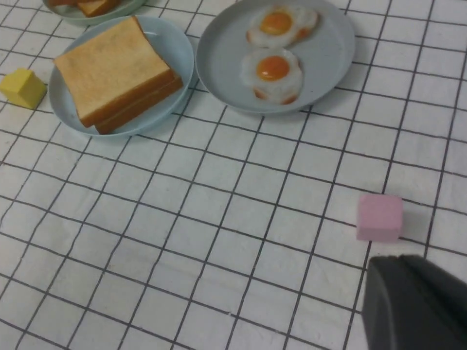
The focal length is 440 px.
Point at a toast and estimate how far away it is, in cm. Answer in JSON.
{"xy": [113, 69], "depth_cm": 52.2}
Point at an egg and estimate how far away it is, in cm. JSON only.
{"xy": [283, 23], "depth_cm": 54.8}
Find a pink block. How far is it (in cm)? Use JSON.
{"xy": [379, 218], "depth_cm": 39.1}
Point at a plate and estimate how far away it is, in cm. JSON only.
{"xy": [325, 51], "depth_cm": 53.1}
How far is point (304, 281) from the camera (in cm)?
41.4
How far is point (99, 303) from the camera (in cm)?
44.1
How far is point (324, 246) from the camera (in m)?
0.43
